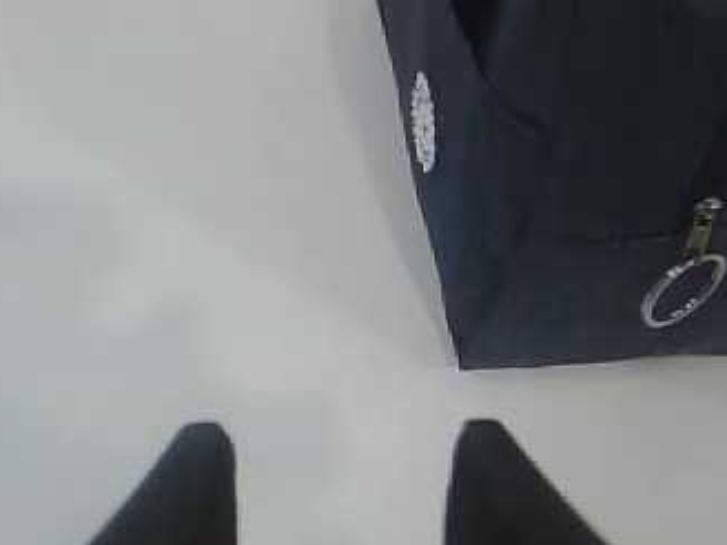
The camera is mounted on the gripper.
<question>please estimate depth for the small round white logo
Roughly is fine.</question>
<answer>The camera is separated from the small round white logo by 0.38 meters.</answer>
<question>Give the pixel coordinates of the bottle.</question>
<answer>I can't spot any bottle.</answer>
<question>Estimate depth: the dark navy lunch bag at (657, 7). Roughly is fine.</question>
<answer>From the viewpoint of this photo, the dark navy lunch bag at (657, 7) is 0.27 meters away.</answer>
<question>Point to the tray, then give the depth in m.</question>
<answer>This photo doesn't show any tray.</answer>
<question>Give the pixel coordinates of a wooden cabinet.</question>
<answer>There isn't a wooden cabinet in this view.</answer>
